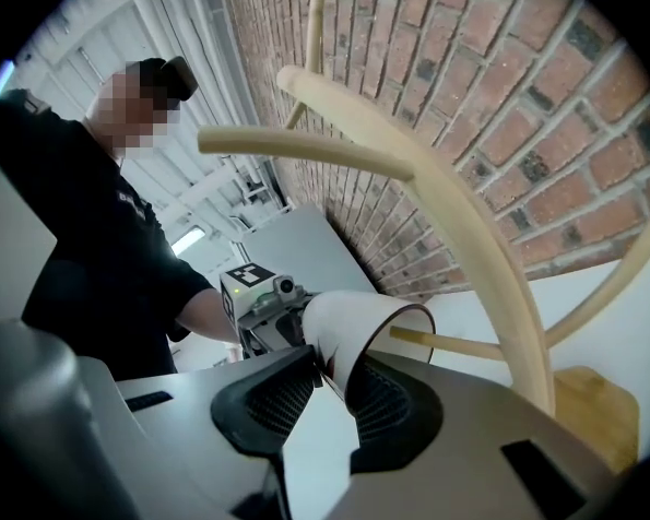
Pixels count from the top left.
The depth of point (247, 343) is 0.17 meters.
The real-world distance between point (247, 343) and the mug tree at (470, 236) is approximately 0.21 meters.
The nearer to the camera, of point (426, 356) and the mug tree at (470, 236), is the mug tree at (470, 236).
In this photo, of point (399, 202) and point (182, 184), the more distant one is point (182, 184).
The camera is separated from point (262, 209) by 2.32 meters.
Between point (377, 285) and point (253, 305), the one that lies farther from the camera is point (377, 285).
